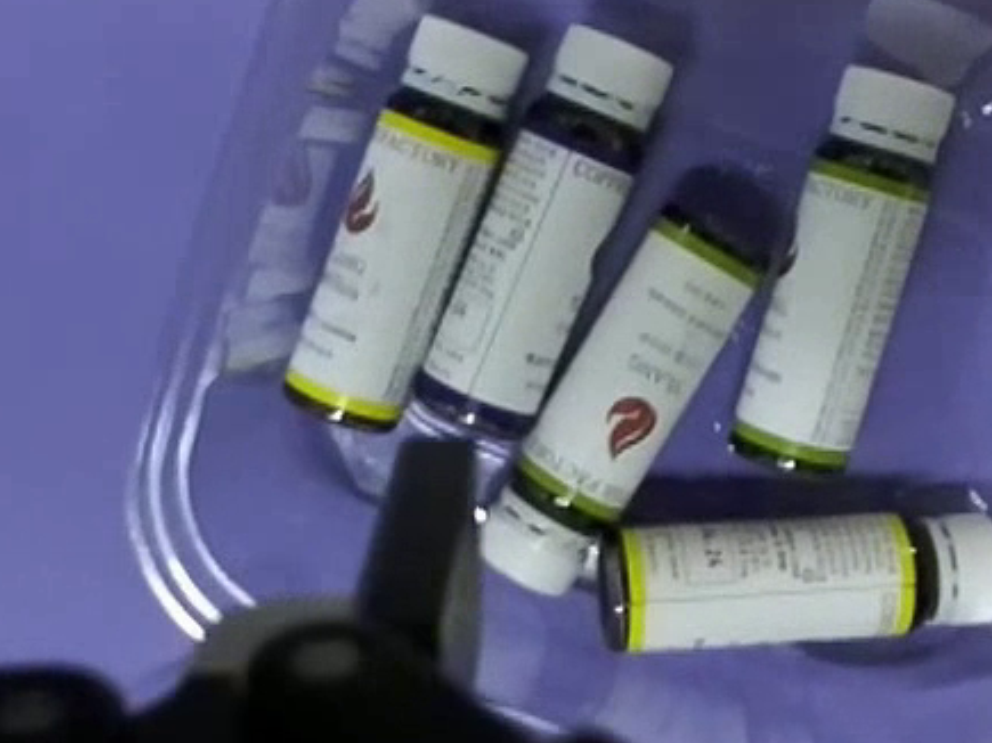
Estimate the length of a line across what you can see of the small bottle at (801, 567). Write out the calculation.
Actual span ≈ 2.4 cm
Edge pixels: (799, 519), (806, 642)
Span in pixels = √((806 - 799)² + (642 - 519)²) = 123 px
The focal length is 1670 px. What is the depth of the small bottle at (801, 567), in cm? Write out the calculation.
Depth = focal length × actual span / span in pixels = 1670 × 2.4 / 123 = 32.6 cm
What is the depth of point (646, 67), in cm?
32.2
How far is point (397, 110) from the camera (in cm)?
31.5
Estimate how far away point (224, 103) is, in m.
0.330
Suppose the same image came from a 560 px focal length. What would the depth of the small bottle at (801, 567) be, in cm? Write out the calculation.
Depth = focal length × actual span / span in pixels = 560 × 2.4 / 123 = 10.9 cm
